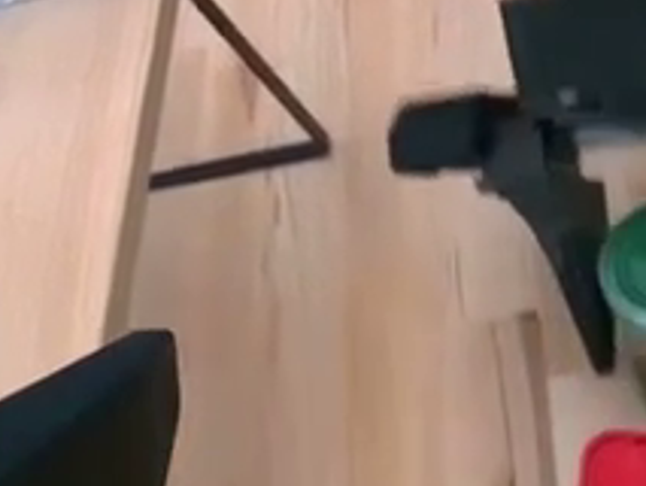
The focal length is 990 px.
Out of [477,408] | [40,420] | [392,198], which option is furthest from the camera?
[392,198]

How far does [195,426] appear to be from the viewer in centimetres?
46.5

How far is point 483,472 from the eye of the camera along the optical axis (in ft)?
1.297

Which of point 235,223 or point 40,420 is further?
point 235,223

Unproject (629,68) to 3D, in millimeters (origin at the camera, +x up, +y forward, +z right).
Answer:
(47, 260, 84)

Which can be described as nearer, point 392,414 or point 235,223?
point 392,414

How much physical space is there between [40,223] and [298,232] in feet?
0.538

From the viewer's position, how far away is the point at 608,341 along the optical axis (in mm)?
339

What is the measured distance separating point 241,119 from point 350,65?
0.221ft

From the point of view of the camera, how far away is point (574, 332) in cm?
40.4

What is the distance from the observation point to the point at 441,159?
340 millimetres

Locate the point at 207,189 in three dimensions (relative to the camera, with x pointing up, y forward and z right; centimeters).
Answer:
(2.9, 53.1, -6.0)

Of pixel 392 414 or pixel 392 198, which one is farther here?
pixel 392 198

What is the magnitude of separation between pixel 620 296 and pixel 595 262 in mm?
18

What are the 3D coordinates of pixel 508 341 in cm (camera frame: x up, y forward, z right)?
(-4.2, 41.6, 7.9)

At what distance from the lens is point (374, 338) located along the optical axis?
17.48 inches

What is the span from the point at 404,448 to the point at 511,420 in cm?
4.7

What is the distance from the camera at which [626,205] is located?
42.1 cm

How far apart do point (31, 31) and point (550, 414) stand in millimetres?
261

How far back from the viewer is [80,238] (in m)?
0.340

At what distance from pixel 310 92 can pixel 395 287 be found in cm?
13.4

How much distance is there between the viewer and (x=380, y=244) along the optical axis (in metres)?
0.466

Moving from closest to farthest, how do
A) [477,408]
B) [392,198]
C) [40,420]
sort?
[40,420] → [477,408] → [392,198]
